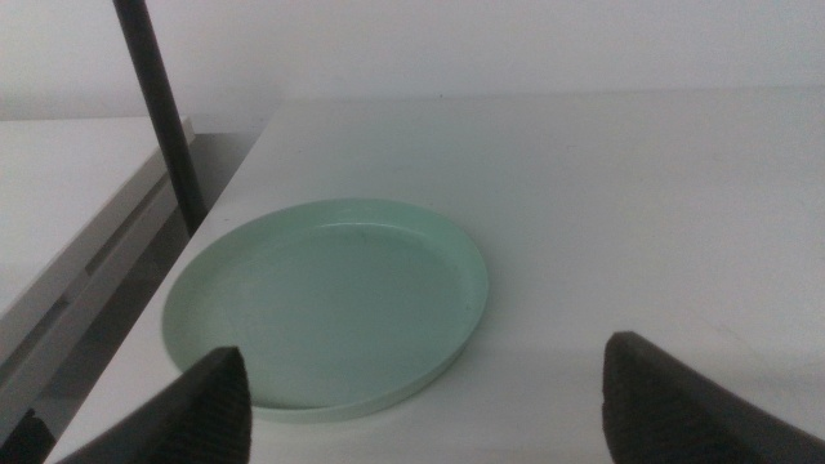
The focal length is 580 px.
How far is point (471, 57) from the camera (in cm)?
59.0
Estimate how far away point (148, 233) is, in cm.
52.5
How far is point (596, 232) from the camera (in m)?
0.406
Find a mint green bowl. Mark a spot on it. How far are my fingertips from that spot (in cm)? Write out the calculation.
Where the fingertips would meet: at (431, 383), depth ~ 11.9 cm
Mint green bowl: at (328, 303), depth ~ 35.5 cm
Ahead = object depth - fingertip depth = 35.5 - 11.9 = 23.6 cm
Right of the fingertips ~ -5.5 cm
Down from the fingertips ~ 1.3 cm
Distance = sqrt(ahead**2 + right**2 + down**2) = sqrt(23.6**2 + (-5.5)**2 + 1.3**2) = 24.3 cm
